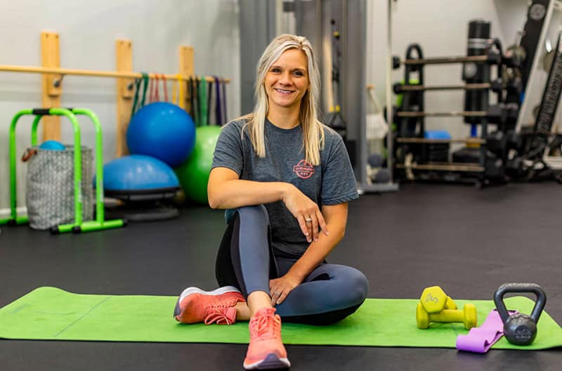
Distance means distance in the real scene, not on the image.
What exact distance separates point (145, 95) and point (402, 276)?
117 inches

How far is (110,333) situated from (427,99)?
23.7 ft

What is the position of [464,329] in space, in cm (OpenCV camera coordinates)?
(54, 43, 205)

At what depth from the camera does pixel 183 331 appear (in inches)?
80.1

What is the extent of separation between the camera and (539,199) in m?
5.75

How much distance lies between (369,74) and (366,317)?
5461 millimetres

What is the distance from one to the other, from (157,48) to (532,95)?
4268mm

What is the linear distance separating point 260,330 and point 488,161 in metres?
5.48

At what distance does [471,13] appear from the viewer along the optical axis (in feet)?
30.3

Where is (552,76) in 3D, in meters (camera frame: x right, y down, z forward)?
(2.85, -1.14, 7.28)

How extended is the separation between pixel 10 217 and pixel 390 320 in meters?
2.95

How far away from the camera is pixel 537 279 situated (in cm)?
279

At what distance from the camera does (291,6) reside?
6.02m

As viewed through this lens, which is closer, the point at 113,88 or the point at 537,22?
the point at 113,88

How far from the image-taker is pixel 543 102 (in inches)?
287

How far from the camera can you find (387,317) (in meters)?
2.17

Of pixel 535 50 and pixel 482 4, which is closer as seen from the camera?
pixel 535 50

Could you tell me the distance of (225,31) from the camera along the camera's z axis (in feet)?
20.1

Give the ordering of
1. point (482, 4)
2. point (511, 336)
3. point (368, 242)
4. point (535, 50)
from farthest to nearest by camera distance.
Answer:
point (482, 4), point (535, 50), point (368, 242), point (511, 336)

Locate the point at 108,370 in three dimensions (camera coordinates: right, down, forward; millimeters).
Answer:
(-428, 459, 1722)

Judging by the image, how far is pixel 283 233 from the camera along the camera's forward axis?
213 centimetres

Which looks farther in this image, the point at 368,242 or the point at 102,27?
the point at 102,27

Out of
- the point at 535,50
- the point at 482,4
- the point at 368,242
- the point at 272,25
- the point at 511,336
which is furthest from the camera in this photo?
the point at 482,4
